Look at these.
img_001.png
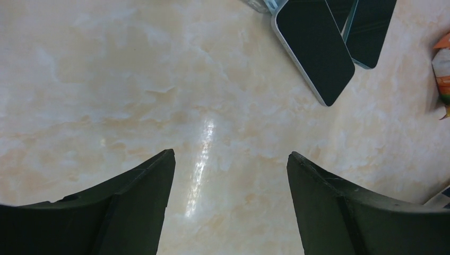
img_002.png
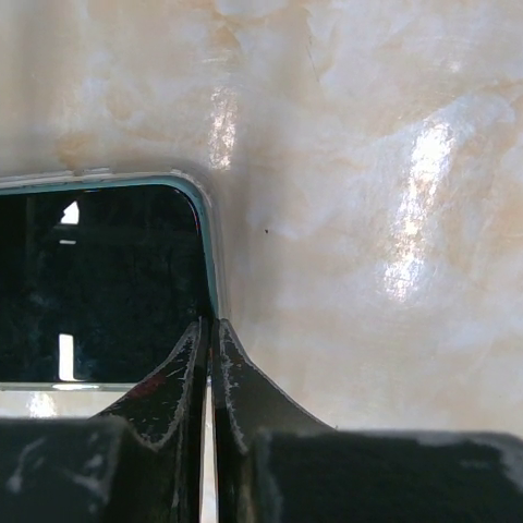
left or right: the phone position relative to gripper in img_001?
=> right
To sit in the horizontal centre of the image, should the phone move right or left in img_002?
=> right
